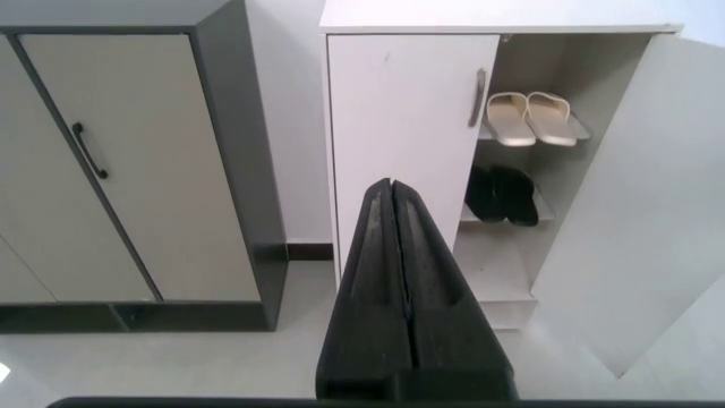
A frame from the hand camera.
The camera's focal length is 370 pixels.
Q1. Find the depth of the black slippers at pixel <505, 195>.
A1. 824 millimeters

Q2. How far off is pixel <298, 299> from whoever took this picture?
A2. 1036 millimeters

Q3. Please determine whether pixel <162, 382> is closer to the camera than pixel <225, 147>. Reply YES or NO.
A3. NO

